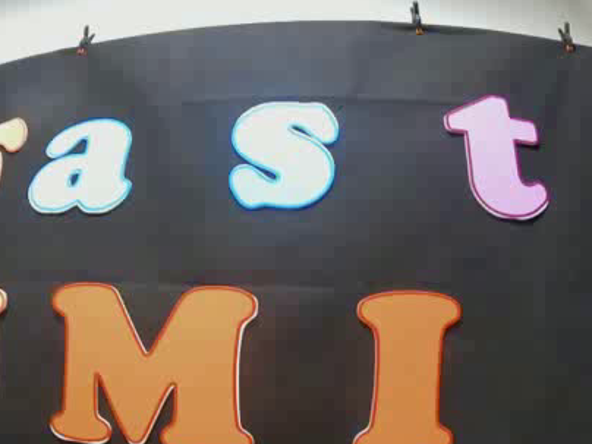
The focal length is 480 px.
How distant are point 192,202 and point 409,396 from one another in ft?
1.592

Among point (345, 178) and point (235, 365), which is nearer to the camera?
point (235, 365)

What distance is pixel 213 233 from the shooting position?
0.752 m

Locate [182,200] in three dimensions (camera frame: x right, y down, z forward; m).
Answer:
(-0.187, -0.045, 0.781)

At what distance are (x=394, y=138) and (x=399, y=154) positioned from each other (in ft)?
0.125

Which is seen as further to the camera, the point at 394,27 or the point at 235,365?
the point at 394,27

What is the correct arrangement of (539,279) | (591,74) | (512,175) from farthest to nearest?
(591,74) → (512,175) → (539,279)

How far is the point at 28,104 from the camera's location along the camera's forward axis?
0.916m

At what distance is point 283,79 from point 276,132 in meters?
0.145

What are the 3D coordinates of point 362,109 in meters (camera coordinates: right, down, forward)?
(0.118, -0.236, 0.839)

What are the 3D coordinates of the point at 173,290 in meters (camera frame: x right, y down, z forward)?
(-0.189, 0.118, 0.717)

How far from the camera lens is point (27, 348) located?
2.301 ft

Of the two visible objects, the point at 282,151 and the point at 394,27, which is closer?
the point at 282,151

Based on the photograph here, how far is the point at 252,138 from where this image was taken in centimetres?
82.4

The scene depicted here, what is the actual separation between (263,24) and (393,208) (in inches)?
21.70

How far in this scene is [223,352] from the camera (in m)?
0.670

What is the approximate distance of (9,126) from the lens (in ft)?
2.931

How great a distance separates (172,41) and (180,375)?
775 millimetres

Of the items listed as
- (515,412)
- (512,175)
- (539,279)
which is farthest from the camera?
(512,175)

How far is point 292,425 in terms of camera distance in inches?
24.67

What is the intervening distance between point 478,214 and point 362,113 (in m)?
0.285

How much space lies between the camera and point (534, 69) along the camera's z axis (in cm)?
87.9

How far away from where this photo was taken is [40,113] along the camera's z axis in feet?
2.952
